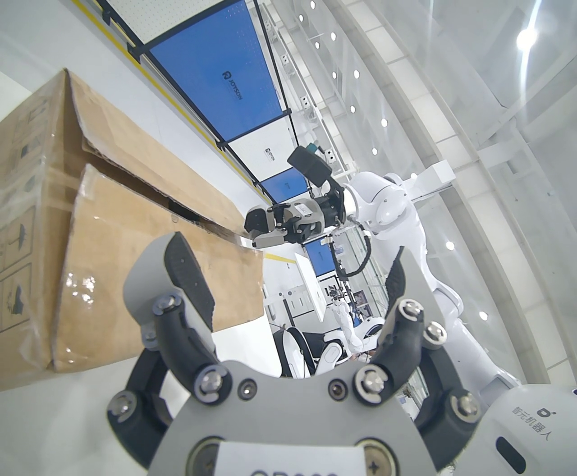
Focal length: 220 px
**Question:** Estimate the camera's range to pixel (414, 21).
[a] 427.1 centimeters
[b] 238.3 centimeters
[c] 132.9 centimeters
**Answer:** [a] 427.1 centimeters

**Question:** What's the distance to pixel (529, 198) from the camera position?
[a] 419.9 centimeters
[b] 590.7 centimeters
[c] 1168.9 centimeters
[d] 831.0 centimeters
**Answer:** [a] 419.9 centimeters

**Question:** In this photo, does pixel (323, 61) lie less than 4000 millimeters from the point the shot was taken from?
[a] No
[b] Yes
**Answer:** [a] No

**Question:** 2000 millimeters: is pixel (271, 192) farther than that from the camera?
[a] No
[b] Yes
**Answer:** [b] Yes

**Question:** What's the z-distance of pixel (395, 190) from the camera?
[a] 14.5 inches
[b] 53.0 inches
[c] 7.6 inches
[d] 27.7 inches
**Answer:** [a] 14.5 inches

